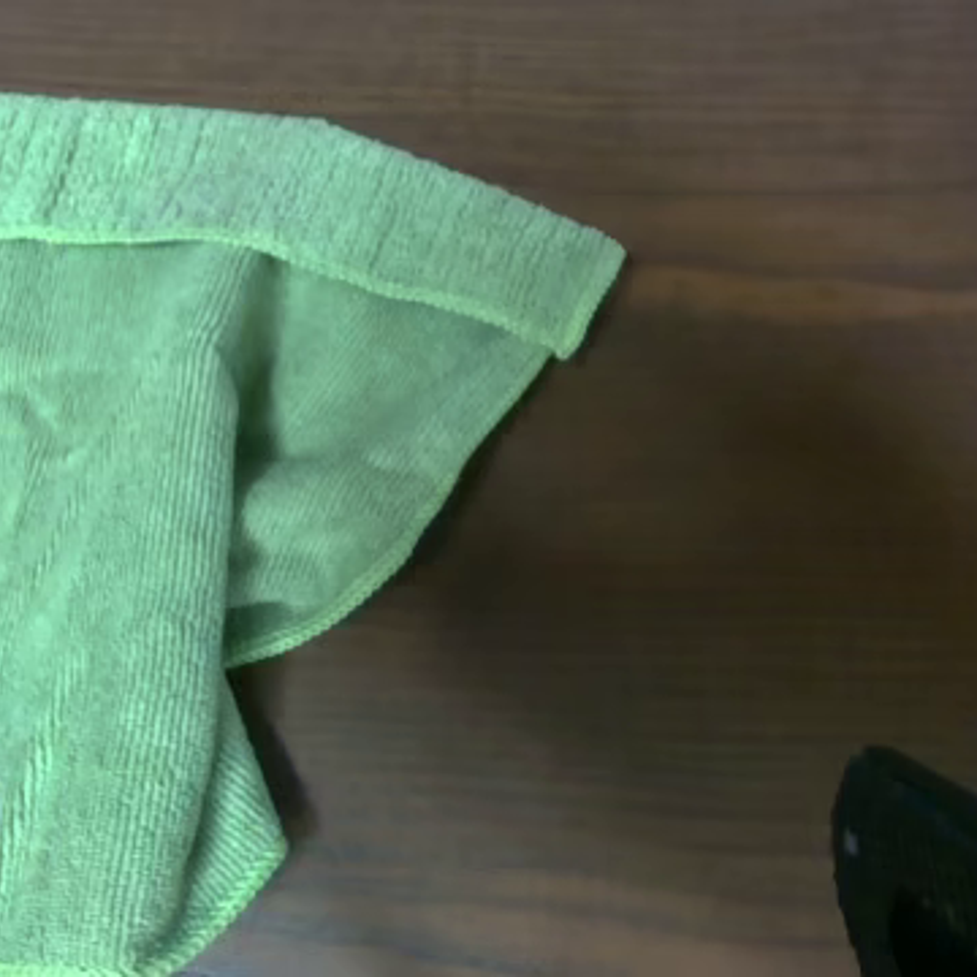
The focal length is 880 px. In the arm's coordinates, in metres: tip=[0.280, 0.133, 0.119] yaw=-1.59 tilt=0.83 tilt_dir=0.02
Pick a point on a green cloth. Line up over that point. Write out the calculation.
Green cloth: pixel (85, 365)
Spot straight below the gripper: (427, 834)
Offset right in the picture ≈ -0.099 m
Offset up in the picture ≈ 0.125 m
Picture right, in the arm's axes = (cos(yaw), sin(yaw)) = (cos(-1.59), sin(-1.59)) = (-0.019, -1.000)
Picture up, in the arm's axes = (-sin(yaw), cos(yaw)) = (1.000, -0.019)
Move = offset right * picture right + offset up * picture up = -0.099 * (-0.019, -1.000) + 0.125 * (1.000, -0.019) = (0.127, 0.097) m
Target = tip + move = (0.280, 0.133) + (0.127, 0.097) = (0.407, 0.230) m
Length of the move = sqrt(0.127^2 + 0.097^2) = 0.160 m
Lined up to begin with (within 0.02 m)? 0.160 >= 0.02, so no
